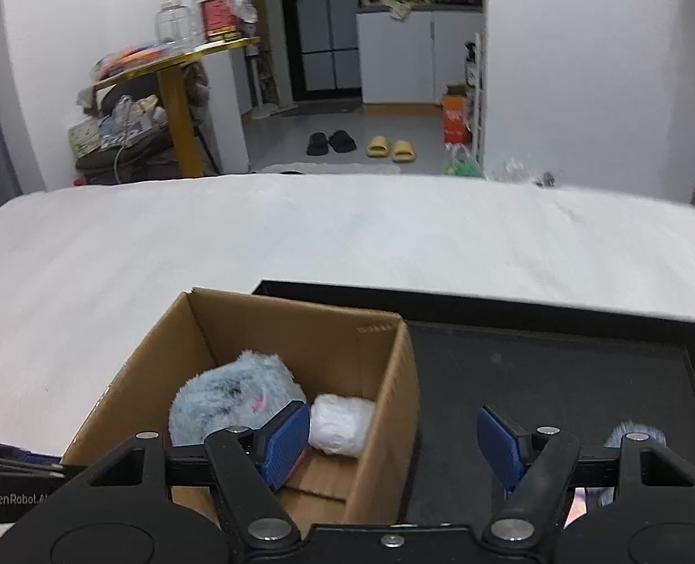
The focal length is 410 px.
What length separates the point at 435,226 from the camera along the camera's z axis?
1.677ft

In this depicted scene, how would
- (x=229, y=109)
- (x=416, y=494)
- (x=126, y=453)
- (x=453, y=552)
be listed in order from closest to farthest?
1. (x=453, y=552)
2. (x=126, y=453)
3. (x=416, y=494)
4. (x=229, y=109)

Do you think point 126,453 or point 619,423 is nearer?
point 126,453

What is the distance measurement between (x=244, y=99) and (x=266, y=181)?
2567 millimetres

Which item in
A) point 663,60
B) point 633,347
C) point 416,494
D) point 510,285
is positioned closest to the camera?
point 416,494

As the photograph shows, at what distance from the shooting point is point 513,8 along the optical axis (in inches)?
42.83

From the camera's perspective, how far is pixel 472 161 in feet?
4.742

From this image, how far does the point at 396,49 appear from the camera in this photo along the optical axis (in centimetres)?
231.7

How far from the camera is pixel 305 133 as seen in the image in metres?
2.429

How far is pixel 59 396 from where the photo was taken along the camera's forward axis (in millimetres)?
340

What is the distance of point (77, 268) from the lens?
0.552 m

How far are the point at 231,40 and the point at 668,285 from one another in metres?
1.104

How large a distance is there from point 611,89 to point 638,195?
17.85 inches

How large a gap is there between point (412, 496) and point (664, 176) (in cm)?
165.3

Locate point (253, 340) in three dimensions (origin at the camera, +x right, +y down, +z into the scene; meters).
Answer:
(-0.063, 0.038, 0.270)

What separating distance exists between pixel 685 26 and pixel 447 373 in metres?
1.557

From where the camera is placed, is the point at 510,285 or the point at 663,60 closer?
the point at 510,285

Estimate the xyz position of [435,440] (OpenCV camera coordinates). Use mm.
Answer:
(60, 109, 266)

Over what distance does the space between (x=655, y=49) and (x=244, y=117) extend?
267.3 centimetres

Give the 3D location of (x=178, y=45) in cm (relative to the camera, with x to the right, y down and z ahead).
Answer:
(-54.2, -74.0, 105.8)

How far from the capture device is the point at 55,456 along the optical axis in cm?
27.8

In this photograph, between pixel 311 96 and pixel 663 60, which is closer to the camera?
pixel 663 60

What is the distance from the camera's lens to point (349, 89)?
3.030m
